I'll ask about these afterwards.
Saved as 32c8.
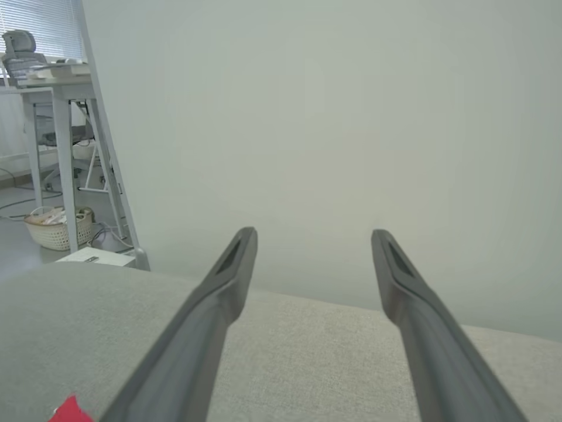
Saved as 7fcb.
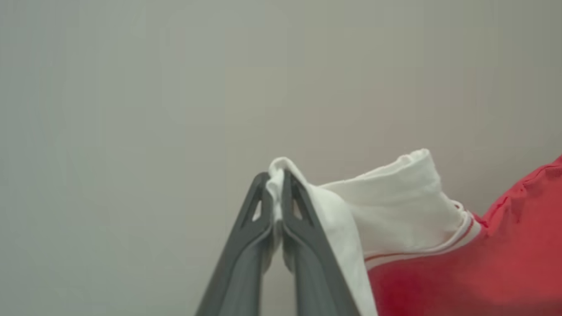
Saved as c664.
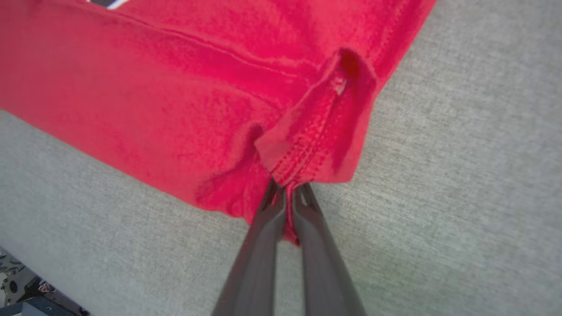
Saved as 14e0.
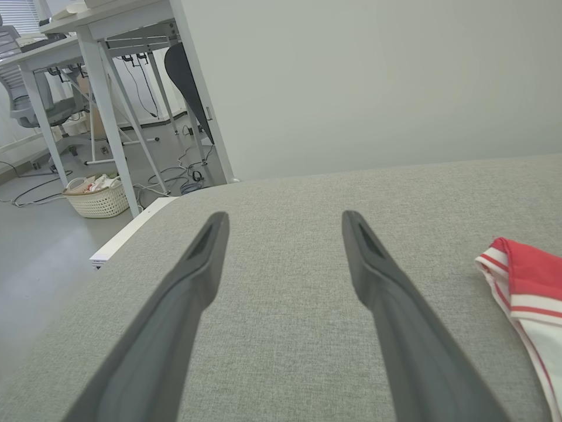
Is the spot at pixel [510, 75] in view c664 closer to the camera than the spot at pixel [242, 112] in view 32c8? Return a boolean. true
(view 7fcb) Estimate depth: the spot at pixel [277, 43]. ~32.4 centimetres
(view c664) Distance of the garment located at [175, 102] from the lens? ~10.4 centimetres
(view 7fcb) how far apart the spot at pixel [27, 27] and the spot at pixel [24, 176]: ~15.4 centimetres
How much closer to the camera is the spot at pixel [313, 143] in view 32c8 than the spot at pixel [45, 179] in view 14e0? 180.3 centimetres
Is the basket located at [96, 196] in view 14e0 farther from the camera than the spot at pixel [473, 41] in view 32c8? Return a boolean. true
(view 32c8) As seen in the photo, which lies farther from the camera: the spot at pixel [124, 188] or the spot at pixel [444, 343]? the spot at pixel [124, 188]
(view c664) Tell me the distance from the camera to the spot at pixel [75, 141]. ~12.2 centimetres
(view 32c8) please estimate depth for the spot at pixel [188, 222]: ~83.8 centimetres
